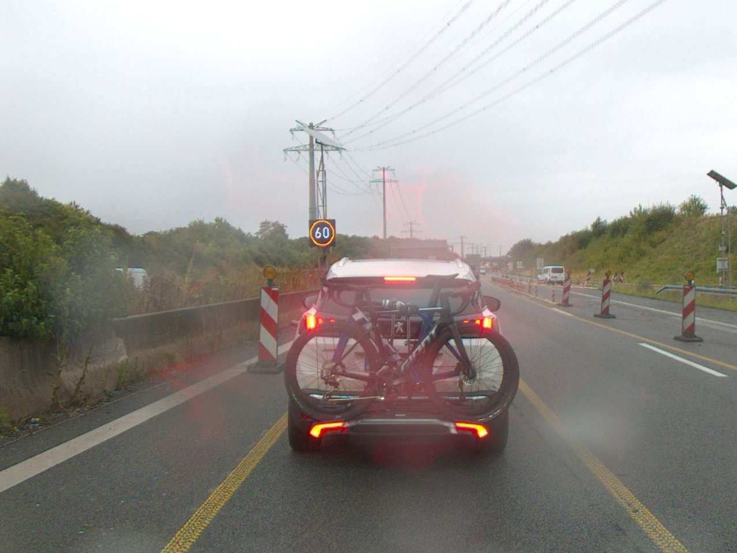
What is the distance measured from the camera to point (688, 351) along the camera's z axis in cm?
1725

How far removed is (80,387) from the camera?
1034 cm

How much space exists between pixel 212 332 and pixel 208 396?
17.7 feet

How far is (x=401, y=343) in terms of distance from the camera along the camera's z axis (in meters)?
7.06

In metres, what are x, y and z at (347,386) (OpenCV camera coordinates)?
(-0.15, 0.79, 7.06)

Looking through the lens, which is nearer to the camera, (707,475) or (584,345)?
(707,475)

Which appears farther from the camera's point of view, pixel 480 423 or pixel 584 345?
pixel 584 345

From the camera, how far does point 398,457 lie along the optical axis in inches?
250

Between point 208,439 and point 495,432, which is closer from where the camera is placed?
point 495,432

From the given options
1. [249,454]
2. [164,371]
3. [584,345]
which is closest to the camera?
[249,454]

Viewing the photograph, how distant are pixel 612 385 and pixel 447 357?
5.79 m

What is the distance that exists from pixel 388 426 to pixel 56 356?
4.79 meters

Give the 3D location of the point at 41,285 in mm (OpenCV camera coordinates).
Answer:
(-3256, 85, 9540)

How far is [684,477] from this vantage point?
6.69 meters

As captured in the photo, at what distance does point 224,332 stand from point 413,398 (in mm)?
10463

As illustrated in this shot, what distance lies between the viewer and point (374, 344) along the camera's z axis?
23.2 feet

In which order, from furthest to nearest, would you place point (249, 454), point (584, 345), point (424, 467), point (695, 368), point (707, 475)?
point (584, 345) > point (695, 368) > point (249, 454) > point (707, 475) > point (424, 467)

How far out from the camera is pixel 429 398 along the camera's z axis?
6.86 metres

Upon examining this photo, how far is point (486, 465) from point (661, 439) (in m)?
2.71

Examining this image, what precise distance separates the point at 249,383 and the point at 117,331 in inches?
81.3

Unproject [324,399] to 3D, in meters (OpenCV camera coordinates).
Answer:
(-0.31, 0.83, 6.64)

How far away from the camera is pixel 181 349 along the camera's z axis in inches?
556

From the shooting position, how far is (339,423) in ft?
21.0
